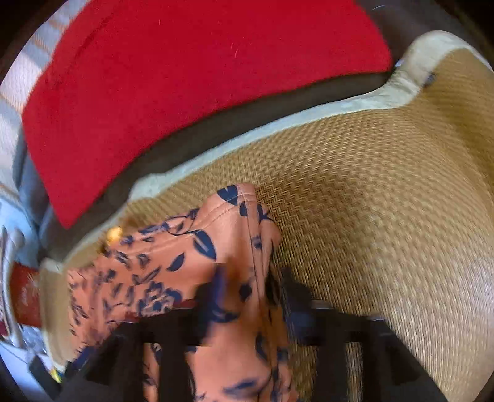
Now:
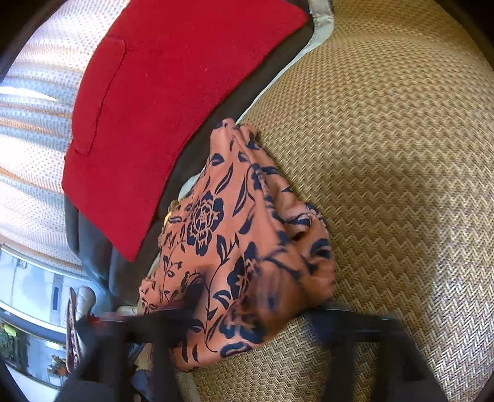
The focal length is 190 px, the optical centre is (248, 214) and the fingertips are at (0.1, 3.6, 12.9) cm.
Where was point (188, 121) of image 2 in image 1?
[176, 115]
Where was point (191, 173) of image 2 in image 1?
[153, 169]
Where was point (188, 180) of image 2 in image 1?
[148, 175]
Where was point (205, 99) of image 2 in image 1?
[210, 98]
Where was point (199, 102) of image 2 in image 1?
[201, 99]
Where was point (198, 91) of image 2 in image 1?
[210, 83]
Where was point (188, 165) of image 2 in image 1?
[153, 158]
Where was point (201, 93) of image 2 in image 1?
[209, 88]
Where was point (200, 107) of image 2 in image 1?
[198, 105]
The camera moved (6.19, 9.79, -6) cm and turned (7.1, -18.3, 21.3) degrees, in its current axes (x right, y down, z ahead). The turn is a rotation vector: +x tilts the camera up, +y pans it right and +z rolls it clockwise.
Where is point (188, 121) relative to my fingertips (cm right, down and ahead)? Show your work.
In image 1: (176, 115)
Lens distortion: too large to triangulate
Depth by eye ~ 27.3 cm
Right of the camera ~ -9.9 cm
Down from the camera ~ -15.2 cm
From the fingertips = (right, down, depth) - fingertips = (-9.9, -15.2, 27.3) - (0.1, 3.6, 12.9) = (-10.0, -18.8, 14.4) cm
Would closing now pinch that exact spot? no
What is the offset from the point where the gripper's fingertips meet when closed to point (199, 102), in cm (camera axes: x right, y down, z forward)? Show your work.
In image 1: (201, 99)
Lens distortion: too large to triangulate
Depth by eye ~ 25.4 cm
Right of the camera ~ -7.8 cm
Down from the camera ~ -17.6 cm
From the fingertips = (right, down, depth) - fingertips = (-7.8, -17.6, 25.4) - (0.1, 3.6, 12.9) = (-7.9, -21.2, 12.5) cm
Would closing now pinch that exact spot? no
